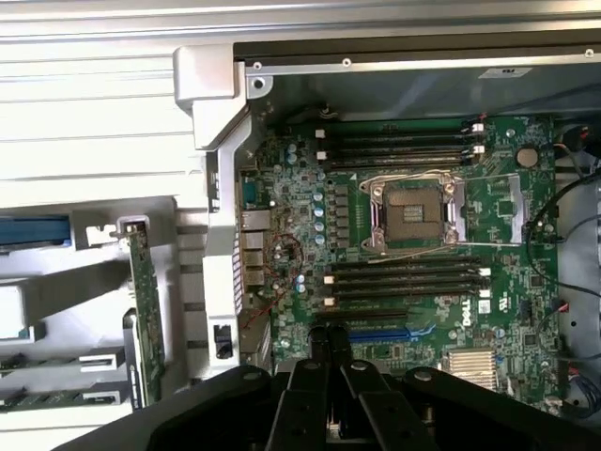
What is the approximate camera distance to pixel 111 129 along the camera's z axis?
14.79 inches

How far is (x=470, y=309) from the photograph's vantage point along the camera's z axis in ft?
1.197

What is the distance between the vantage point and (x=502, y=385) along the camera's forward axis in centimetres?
36.5

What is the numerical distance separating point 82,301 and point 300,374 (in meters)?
0.279

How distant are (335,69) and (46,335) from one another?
376 mm

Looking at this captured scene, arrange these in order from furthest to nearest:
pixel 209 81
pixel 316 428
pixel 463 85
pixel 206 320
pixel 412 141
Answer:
pixel 206 320 > pixel 412 141 > pixel 463 85 > pixel 209 81 > pixel 316 428

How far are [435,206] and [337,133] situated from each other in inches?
4.65

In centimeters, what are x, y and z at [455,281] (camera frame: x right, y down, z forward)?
(15.3, 5.1, 36.0)

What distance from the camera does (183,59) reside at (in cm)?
21.0

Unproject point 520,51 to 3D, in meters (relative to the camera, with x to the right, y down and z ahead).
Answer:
(0.128, -0.104, 0.212)

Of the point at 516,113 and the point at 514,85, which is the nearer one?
the point at 514,85

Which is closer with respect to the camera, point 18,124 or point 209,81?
point 209,81

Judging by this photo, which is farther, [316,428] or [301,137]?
[301,137]

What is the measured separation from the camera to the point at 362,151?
1.176ft

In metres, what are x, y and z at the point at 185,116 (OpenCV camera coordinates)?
(-0.117, -0.115, 0.375)

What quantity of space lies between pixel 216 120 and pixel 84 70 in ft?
0.840

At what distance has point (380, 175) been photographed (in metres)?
0.360

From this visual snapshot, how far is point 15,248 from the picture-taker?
11.23 inches

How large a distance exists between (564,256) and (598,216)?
0.049 m

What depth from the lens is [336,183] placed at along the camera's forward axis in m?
0.361

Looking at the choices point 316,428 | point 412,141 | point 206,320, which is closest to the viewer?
point 316,428

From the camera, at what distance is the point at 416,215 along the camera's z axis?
0.361 metres

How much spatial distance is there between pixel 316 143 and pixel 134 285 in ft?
0.679
